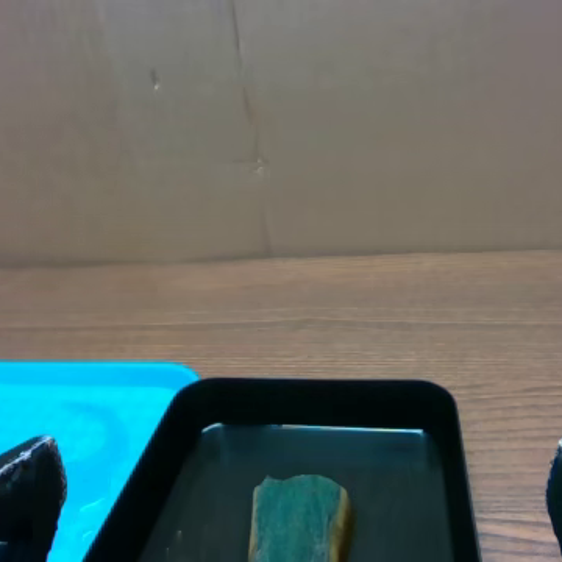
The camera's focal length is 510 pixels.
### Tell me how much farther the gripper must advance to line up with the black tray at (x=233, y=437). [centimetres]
20.7 cm

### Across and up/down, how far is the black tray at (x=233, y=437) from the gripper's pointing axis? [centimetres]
left 5.1 cm, then down 18.0 cm

